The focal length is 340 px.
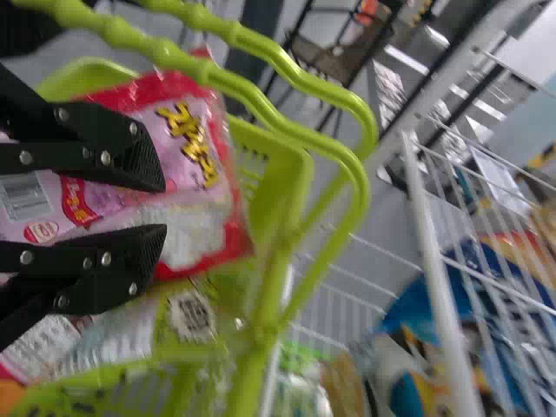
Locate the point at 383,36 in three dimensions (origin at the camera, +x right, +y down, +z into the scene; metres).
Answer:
(0.410, -0.690, 1.372)

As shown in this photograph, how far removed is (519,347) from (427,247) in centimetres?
15.4

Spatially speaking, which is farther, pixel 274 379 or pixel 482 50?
pixel 274 379

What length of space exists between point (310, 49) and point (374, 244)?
1158 mm

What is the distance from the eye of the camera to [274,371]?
16.23 inches

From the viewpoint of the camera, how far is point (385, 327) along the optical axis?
40.8cm

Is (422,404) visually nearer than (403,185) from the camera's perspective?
Yes

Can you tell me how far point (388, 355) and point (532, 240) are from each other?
0.632 ft

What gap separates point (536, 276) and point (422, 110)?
195mm

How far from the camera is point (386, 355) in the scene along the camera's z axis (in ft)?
1.218

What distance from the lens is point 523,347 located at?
29.3cm

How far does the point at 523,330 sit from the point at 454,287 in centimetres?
6.9

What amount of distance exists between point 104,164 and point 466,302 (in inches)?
13.83

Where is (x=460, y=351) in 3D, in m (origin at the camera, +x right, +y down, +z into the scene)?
(0.092, 0.075, 0.176)

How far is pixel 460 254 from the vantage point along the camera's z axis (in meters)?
0.370

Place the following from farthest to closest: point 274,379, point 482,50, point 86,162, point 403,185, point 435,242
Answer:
point 403,185, point 274,379, point 482,50, point 435,242, point 86,162

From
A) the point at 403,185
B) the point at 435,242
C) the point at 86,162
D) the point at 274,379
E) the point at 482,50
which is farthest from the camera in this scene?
the point at 403,185

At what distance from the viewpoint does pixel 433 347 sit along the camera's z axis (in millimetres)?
346

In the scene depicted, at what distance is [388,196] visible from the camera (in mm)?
2219

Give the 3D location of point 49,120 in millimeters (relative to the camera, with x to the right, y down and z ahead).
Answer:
(-72, -27, 105)

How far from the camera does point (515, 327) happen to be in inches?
12.07

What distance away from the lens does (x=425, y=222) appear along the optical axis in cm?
25.5

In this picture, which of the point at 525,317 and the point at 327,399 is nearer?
the point at 525,317
